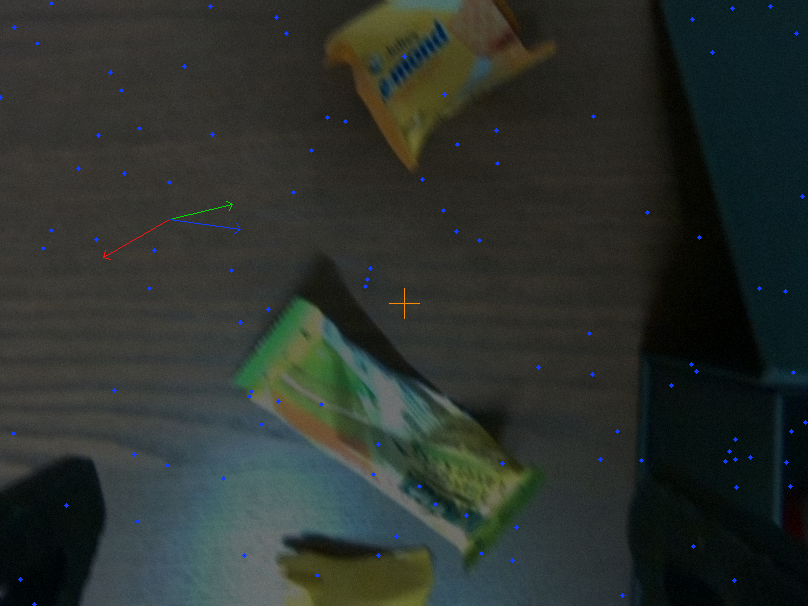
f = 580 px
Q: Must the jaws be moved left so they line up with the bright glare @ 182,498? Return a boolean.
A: True
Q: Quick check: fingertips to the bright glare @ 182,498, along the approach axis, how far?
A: 114 mm
